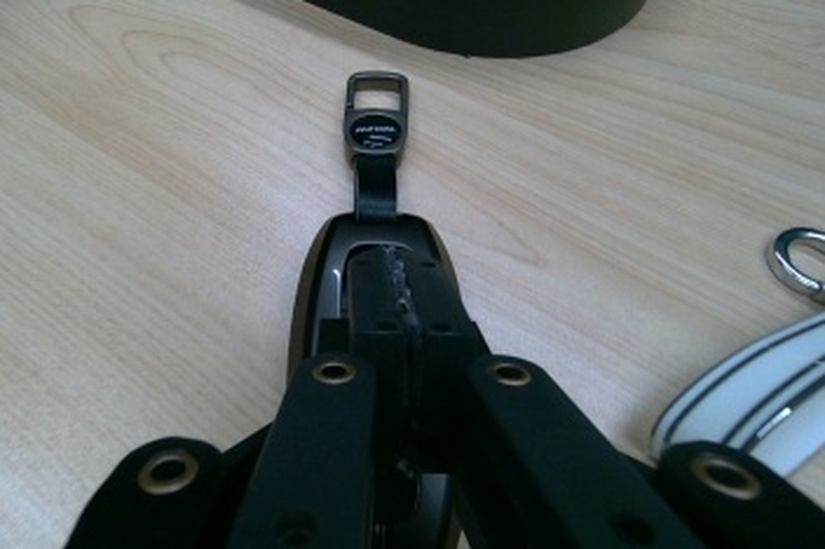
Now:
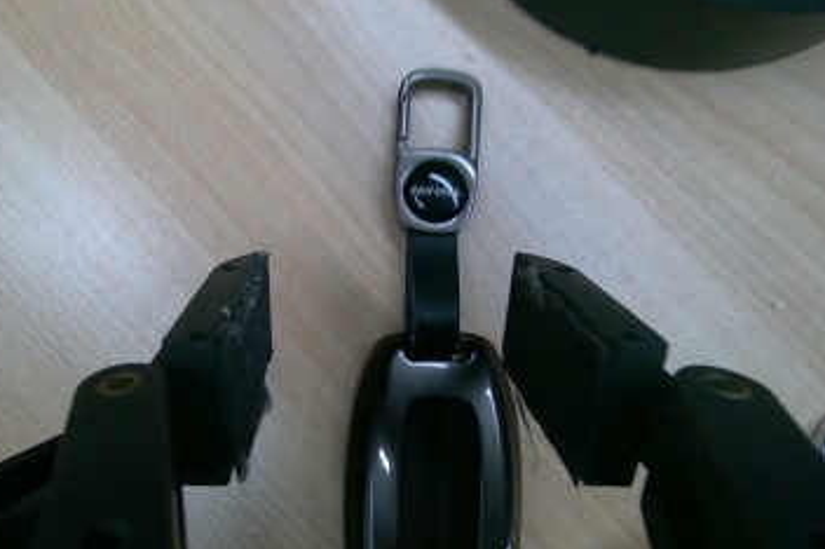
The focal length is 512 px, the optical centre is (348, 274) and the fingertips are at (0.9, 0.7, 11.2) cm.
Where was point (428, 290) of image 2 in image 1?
[370, 191]
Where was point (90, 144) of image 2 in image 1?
[86, 152]
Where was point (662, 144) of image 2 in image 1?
[539, 94]
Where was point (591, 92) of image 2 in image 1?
[475, 75]
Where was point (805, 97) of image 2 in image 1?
[625, 58]
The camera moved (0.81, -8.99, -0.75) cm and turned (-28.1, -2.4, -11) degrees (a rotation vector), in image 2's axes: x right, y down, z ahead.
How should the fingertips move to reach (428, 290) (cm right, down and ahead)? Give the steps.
Match in image 1: (370, 191)
Lens distortion: small
With the camera's turn undone = (370, 191) rotated by (28.1, 2.4, 11) degrees = (447, -105)
Disparity in y = -105 − 290 = -395 px
Pixels from centre = -105 − 274 = -379 px
Depth = (focal length × move down − pixels from centre × move ahead) / disparity = (512 × (-8.99) − (-379) × (-0.75)) / (-395) = (-4602.88 − 284.25) / (-395) = -4887.13 / (-395) = 12.4 cm
Right of the camera = (x − centre x) × depth / focal length = (428 − 348) × 12.4 / 512 = 1.9 cm
Down from the camera = (y − centre y) × depth / focal length = (290 − 274) × 12.4 / 512 = 0.4 cm
Offset = (right, down, depth) − fingertips = (1.9, 0.4, 12.4) − (0.9, 0.7, 11.2) = (1.0, -0.3, 1.2) cm
If I closed now, would that point be between the fingertips? maybe
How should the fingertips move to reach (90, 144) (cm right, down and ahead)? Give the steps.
Match in image 1: (86, 152)
Lens distortion: small
With the camera's turn undone = (86, 152) rotated by (28.1, 2.4, 11) degrees = (97, -240)
Disparity in y = -240 − 144 = -384 px
Pixels from centre = -240 − 274 = -514 px
Depth = (focal length × move down − pixels from centre × move ahead) / disparity = (512 × (-8.99) − (-514) × (-0.75)) / (-384) = (-4602.88 − 385.5) / (-384) = -4988.38 / (-384) = 13.0 cm
Right of the camera = (x − centre x) × depth / focal length = (90 − 348) × 13.0 / 512 = -6.6 cm
Down from the camera = (y − centre y) × depth / focal length = (144 − 274) × 13.0 / 512 = -3.3 cm
Offset = (right, down, depth) − fingertips = (-6.6, -3.3, 13.0) − (0.9, 0.7, 11.2) = (-7.5, -4.0, 1.8) cm
If I closed now, would that point be between the fingertips? no
